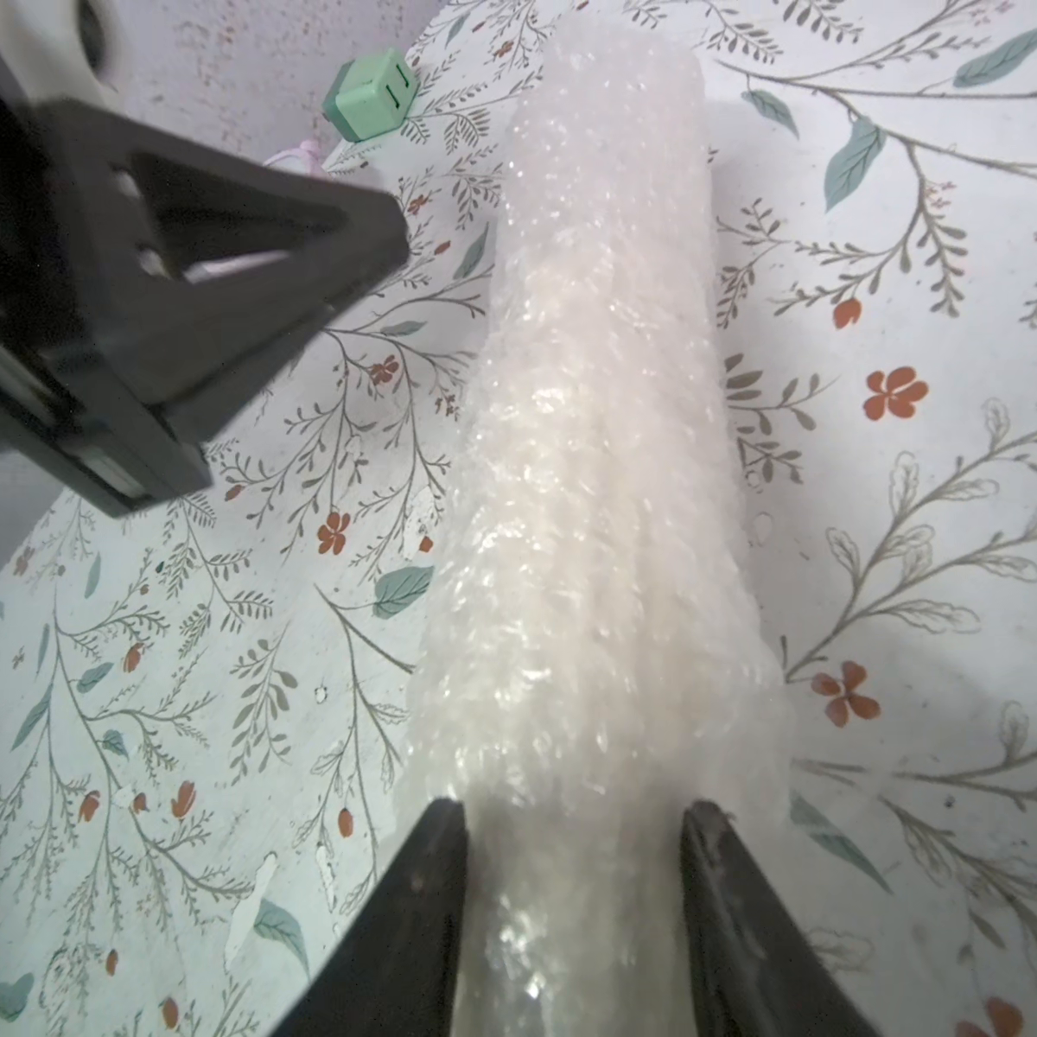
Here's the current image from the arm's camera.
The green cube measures 6.1 centimetres across.
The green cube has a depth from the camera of 34.9 centimetres.
